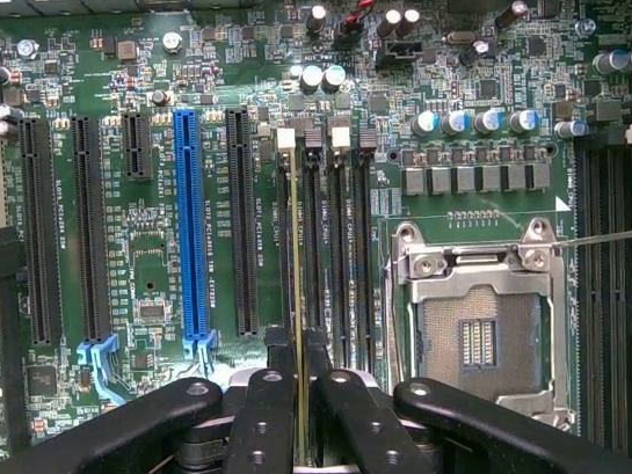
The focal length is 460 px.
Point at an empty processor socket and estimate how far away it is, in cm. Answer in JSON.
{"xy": [478, 323], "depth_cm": 18.9}
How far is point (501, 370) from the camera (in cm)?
19.0
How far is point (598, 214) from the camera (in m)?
0.19
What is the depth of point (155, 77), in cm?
18.7
